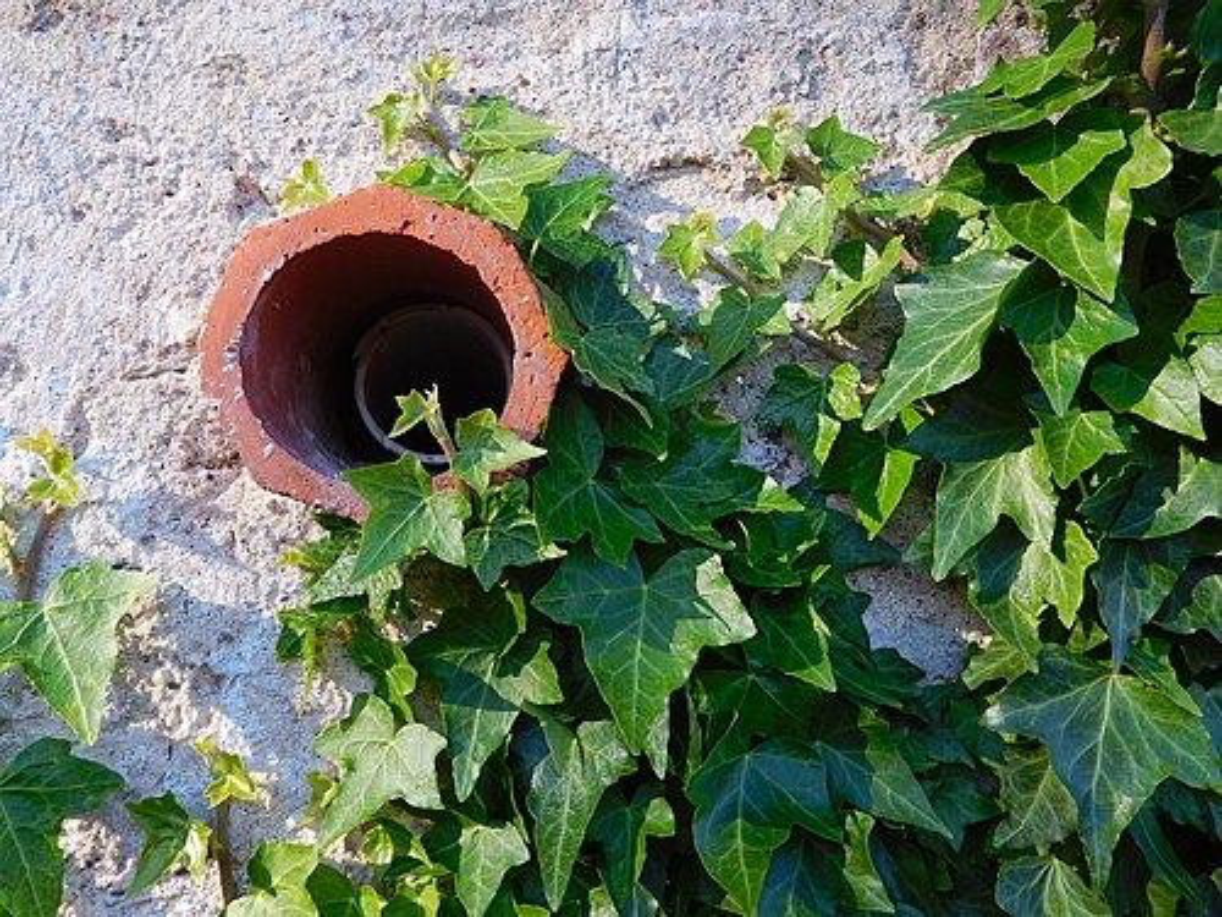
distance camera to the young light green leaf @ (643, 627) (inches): 21
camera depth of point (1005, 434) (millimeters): 579
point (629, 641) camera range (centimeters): 54
